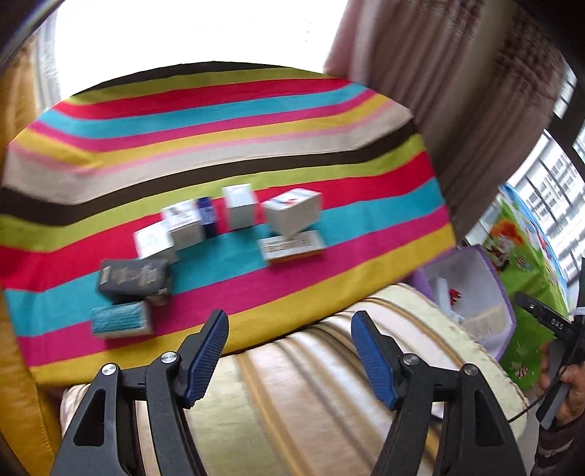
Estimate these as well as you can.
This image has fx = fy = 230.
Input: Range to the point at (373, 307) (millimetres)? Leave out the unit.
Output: 245
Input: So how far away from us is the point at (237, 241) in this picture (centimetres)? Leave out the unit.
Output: 28.4
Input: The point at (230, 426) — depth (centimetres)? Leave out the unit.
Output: 11.9
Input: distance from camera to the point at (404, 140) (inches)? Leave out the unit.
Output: 17.2
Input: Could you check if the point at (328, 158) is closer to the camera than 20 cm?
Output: No.
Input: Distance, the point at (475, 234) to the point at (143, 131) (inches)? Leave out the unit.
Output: 68.4
